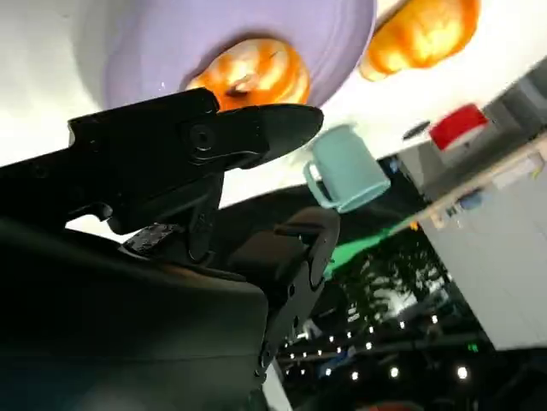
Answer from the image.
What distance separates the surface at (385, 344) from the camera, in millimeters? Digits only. 4231
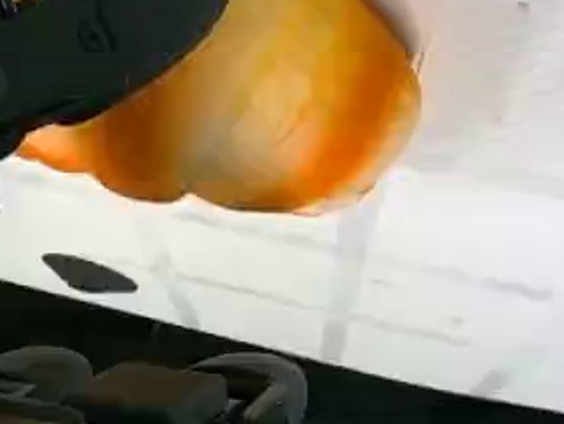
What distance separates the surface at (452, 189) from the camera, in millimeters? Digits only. 249
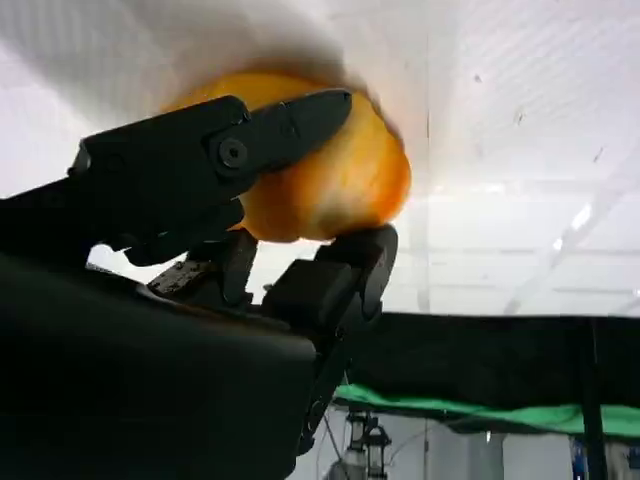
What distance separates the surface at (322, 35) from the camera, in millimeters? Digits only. 120
